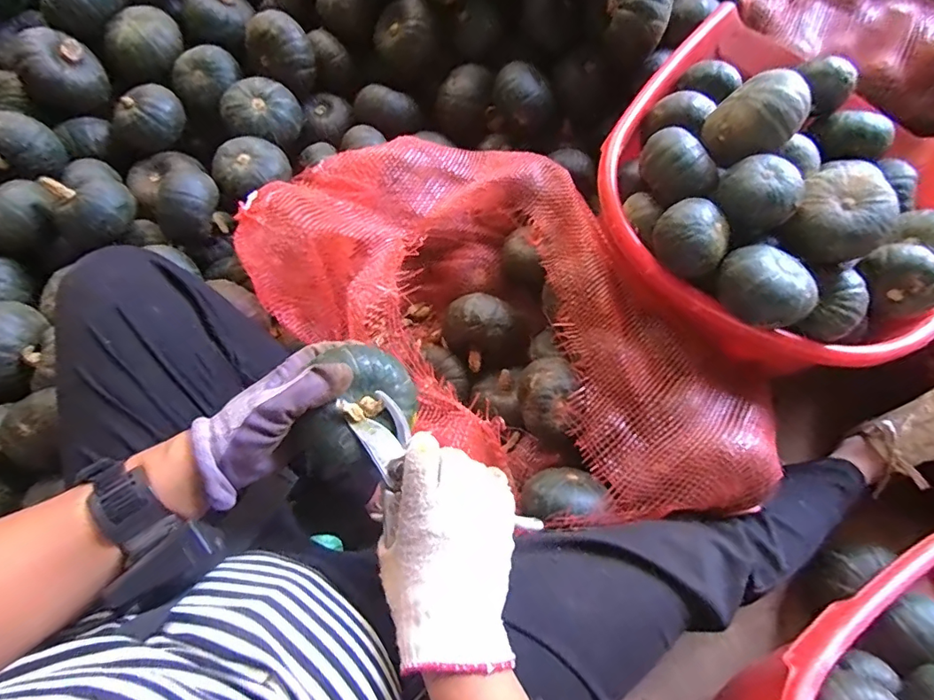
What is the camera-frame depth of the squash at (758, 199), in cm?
53.6
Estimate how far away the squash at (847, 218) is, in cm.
53.5
